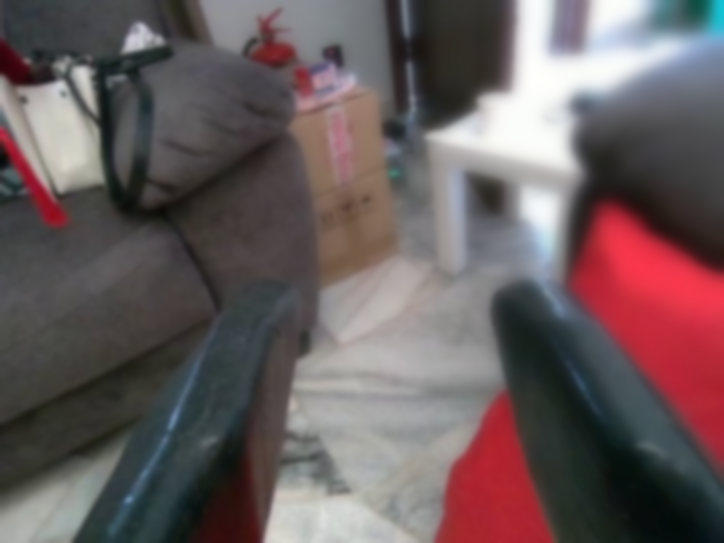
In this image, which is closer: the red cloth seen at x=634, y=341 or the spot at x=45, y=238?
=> the red cloth seen at x=634, y=341
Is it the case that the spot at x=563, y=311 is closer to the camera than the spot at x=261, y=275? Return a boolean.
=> true
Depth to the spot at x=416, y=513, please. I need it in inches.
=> roughly 27.3 inches
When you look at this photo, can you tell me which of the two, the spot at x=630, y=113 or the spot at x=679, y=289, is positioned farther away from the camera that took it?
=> the spot at x=630, y=113
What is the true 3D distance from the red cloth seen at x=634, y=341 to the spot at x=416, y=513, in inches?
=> roughly 19.4 inches
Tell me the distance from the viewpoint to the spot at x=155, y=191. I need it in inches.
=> roughly 24.4 inches
